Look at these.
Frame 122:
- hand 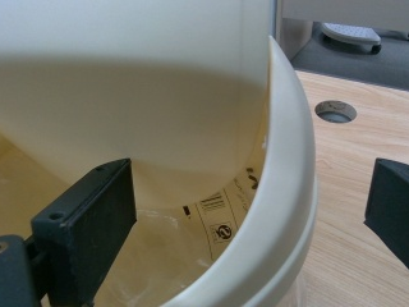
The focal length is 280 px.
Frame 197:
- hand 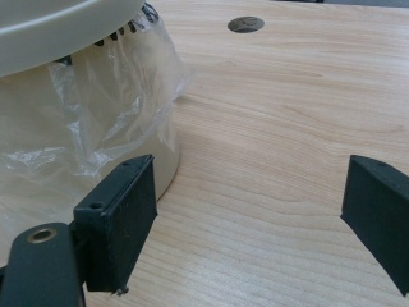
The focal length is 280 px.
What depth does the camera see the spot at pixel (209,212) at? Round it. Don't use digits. nineteen centimetres
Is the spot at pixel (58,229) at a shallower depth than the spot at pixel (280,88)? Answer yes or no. yes
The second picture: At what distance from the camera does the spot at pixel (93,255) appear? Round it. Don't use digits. seven centimetres
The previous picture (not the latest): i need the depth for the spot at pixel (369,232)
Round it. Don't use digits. twenty-one centimetres
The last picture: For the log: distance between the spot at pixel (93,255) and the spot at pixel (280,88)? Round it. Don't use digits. twenty-four centimetres
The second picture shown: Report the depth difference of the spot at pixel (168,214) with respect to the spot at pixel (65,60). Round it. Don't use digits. nine centimetres
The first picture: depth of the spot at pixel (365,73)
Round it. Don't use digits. one hundred forty-three centimetres
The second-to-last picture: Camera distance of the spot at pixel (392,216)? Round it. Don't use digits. eight centimetres
